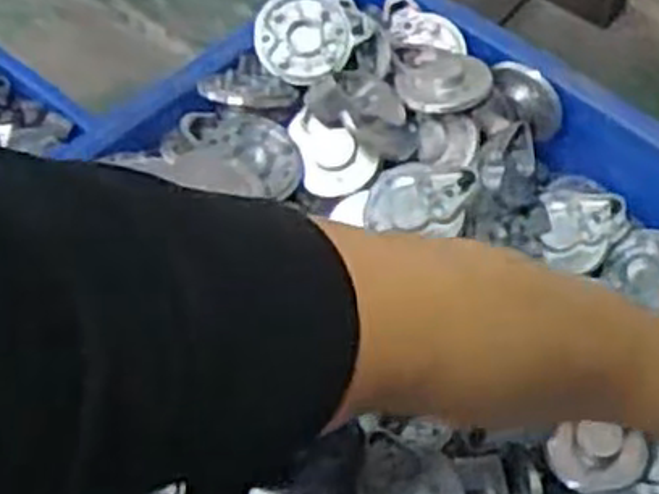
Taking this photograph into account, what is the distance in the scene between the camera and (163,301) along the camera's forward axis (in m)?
0.314

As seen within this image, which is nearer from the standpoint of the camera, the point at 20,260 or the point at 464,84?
the point at 20,260

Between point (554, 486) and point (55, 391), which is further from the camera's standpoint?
point (554, 486)

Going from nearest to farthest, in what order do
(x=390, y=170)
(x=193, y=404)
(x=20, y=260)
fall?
(x=20, y=260) → (x=193, y=404) → (x=390, y=170)

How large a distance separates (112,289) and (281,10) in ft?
1.434

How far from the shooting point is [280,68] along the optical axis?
27.78 inches

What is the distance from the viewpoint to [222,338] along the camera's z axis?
0.329 meters

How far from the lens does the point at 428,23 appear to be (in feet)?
2.400

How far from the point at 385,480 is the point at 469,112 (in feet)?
0.792

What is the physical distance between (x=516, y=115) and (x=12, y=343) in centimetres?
48.2

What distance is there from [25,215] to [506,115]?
18.28 inches

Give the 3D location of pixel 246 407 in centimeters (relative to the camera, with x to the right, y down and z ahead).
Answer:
(-2.6, 5.0, 34.1)

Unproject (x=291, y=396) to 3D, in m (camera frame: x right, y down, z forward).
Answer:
(-0.012, 0.048, 0.351)

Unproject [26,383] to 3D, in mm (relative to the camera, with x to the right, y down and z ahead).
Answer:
(-80, 36, 294)

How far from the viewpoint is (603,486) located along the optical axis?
628 millimetres

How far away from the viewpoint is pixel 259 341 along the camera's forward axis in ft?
1.109

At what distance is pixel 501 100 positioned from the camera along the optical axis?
2.311 ft

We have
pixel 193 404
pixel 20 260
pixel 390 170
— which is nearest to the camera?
pixel 20 260

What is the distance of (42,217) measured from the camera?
29.7 cm

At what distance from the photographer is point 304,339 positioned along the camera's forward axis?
35.0 cm

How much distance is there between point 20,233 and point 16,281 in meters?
0.013

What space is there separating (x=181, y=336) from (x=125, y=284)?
0.079 ft
